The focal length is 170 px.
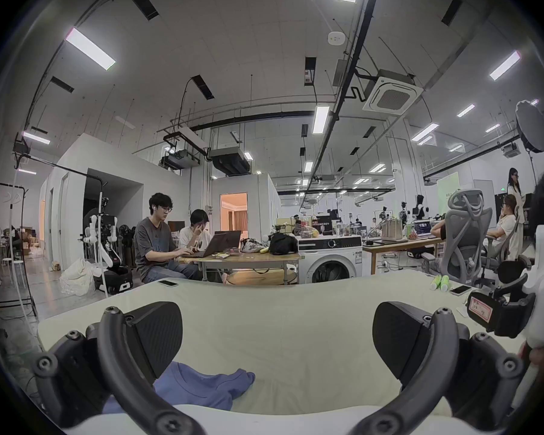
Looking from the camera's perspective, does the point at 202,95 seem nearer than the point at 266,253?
No

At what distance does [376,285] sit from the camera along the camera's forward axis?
87.8 centimetres

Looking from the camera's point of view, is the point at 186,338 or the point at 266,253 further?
the point at 266,253

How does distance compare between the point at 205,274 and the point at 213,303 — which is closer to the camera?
the point at 213,303

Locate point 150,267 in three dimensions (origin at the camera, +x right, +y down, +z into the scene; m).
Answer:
(-1.114, 0.453, 1.276)

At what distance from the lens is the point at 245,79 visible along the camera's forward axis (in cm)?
397.0

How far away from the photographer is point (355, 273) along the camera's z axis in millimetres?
1382

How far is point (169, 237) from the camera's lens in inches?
64.29

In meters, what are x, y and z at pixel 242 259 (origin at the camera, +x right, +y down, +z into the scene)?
(-0.226, 0.323, 1.296)

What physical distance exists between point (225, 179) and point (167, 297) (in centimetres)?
627.8

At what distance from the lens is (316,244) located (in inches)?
56.45

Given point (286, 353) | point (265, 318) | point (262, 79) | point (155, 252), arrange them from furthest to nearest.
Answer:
1. point (262, 79)
2. point (155, 252)
3. point (265, 318)
4. point (286, 353)

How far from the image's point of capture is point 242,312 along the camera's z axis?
27.68 inches

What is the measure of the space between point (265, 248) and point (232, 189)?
543.5cm

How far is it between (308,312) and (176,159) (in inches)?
244.91

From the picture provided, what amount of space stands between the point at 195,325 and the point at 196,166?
6533mm

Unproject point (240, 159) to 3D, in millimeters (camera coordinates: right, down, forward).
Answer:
(-1074, -1971, 5517)

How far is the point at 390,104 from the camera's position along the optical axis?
2.43 meters

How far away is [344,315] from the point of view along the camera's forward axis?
0.61 m

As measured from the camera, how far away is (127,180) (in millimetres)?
3623

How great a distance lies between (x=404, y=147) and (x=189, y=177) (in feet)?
28.01

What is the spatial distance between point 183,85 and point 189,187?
3706 mm

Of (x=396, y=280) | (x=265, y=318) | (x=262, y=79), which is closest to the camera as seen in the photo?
(x=265, y=318)
